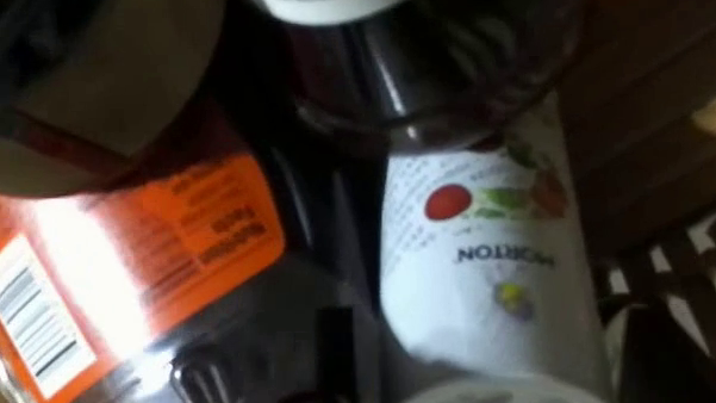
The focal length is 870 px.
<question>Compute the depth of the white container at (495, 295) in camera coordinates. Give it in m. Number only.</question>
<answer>0.148</answer>
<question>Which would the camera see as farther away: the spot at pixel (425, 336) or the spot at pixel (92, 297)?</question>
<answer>spot at pixel (92, 297)</answer>
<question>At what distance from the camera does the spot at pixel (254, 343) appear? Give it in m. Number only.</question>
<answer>0.173</answer>
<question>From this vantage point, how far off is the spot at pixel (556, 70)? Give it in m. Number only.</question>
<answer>0.169</answer>
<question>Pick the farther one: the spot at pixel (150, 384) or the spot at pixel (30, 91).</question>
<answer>spot at pixel (150, 384)</answer>
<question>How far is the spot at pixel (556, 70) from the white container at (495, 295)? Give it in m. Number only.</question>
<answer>0.048</answer>
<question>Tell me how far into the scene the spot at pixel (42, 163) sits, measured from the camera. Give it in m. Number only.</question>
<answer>0.150</answer>
